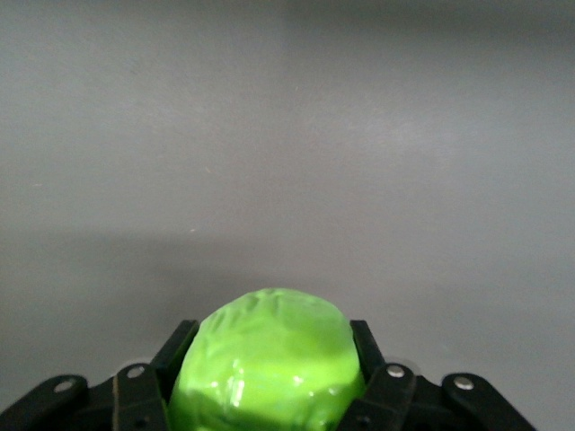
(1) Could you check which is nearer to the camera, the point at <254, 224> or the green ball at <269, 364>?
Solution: It looks like the green ball at <269, 364> is nearer.
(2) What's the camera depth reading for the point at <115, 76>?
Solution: That's 336 mm.
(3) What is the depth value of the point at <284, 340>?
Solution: Looks like 123 mm.
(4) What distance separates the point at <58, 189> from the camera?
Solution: About 349 mm.
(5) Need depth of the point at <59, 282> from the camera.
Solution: Close to 361 mm.
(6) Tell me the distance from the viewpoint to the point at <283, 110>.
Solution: I'd say 341 mm.
